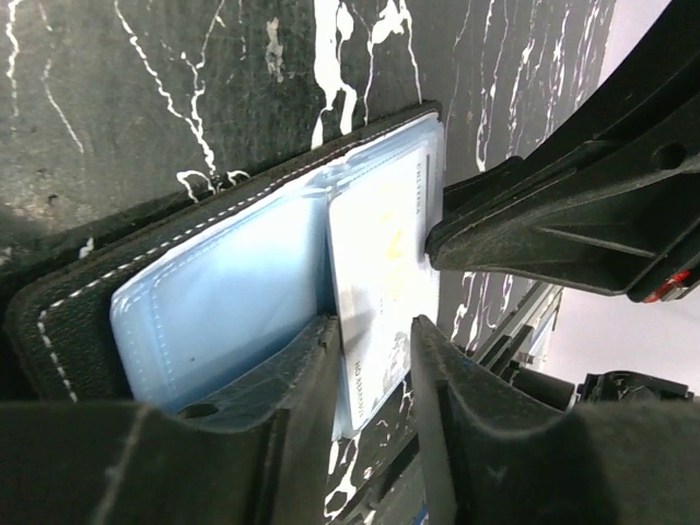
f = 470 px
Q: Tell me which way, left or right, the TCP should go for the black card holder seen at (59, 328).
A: Left
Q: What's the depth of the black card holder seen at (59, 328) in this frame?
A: Approximately 0.071 metres
